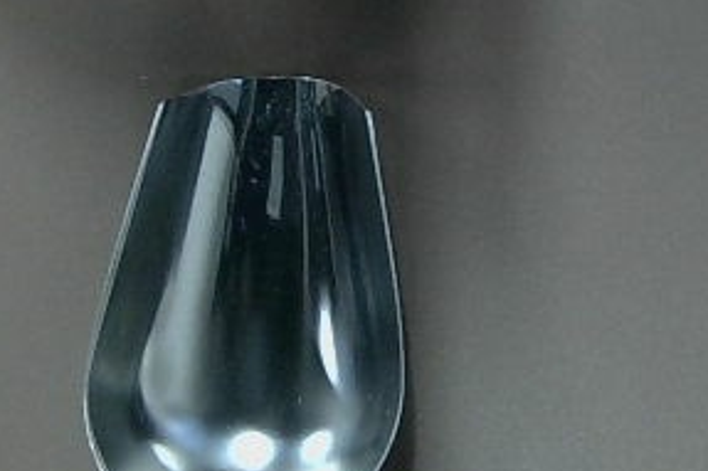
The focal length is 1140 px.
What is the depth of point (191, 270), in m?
0.358
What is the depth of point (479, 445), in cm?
37.6
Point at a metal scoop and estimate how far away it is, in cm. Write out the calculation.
Position in the image: (250, 361)
Edge pixels: (87, 411), (400, 411)
Span in pixels = 400 - 87 = 313 px
Actual span ~ 9.6 cm
Depth = focal length * actual span / span in pixels = 1140 * 9.6 / 313 = 35.0 cm
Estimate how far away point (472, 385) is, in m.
0.376
